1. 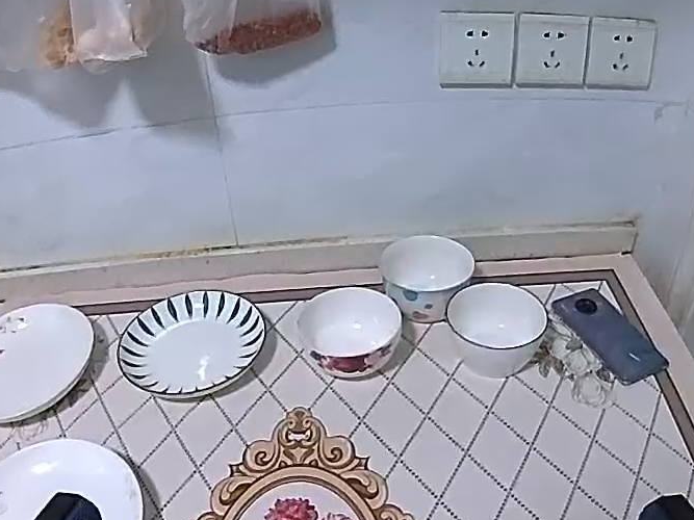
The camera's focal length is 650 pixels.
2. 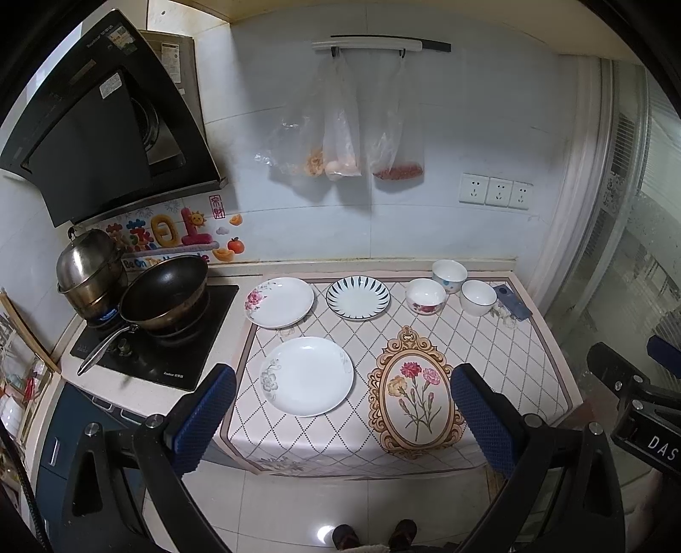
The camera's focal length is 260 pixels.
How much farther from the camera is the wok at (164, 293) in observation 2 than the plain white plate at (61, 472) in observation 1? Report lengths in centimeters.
9.8 cm
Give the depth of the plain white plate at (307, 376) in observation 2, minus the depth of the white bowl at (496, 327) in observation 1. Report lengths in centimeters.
-15.5 cm
